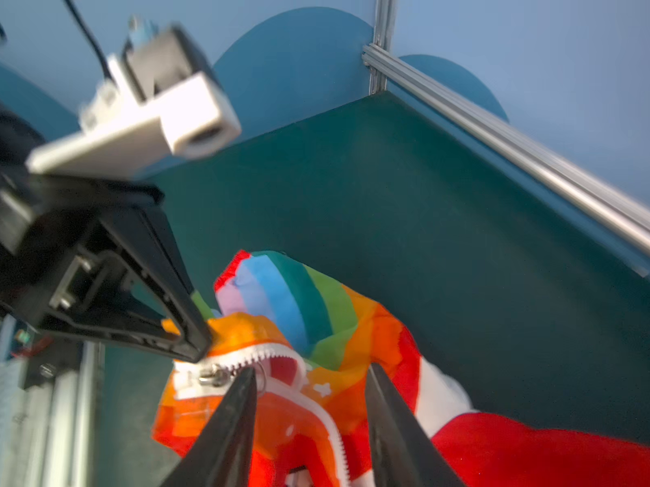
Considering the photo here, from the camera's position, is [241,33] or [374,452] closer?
[374,452]

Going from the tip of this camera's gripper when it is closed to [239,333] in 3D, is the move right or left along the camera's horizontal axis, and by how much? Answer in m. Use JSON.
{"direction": "left", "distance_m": 0.037}

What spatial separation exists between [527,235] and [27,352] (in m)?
0.769

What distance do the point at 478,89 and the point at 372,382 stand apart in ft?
2.007

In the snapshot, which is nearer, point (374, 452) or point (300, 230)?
point (374, 452)

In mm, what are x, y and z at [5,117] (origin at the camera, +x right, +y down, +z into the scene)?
(-169, -62, 128)

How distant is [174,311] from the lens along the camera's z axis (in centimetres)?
13.5

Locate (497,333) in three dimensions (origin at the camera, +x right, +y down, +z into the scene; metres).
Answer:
(0.216, 0.105, 0.373)

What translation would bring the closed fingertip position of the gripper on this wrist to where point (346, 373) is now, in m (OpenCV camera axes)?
(0.030, 0.085, 0.207)

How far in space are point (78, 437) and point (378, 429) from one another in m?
0.428

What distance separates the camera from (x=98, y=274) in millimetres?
126

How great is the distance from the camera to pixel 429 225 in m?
0.473

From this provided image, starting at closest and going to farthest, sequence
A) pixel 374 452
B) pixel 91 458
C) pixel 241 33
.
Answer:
pixel 374 452, pixel 91 458, pixel 241 33

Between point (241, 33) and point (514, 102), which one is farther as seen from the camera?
point (241, 33)

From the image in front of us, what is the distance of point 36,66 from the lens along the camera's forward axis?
1.368 feet

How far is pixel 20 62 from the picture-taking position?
404mm

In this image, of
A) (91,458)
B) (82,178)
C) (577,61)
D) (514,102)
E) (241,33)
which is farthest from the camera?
(241,33)

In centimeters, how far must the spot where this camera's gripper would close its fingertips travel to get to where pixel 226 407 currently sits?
3.0

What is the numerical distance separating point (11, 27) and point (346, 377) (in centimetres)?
69.3

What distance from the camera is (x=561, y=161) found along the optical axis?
419mm

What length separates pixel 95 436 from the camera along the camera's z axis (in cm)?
32.5

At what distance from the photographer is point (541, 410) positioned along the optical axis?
327mm

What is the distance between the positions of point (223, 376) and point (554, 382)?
377 mm

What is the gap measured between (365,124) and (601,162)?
0.410 m

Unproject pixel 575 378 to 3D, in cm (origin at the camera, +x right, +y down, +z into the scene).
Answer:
(28.0, 14.2, 34.3)

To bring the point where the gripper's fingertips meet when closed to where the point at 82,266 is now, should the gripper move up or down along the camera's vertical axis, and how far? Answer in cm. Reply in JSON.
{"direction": "up", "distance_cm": 3.4}

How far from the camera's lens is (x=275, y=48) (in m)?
0.581
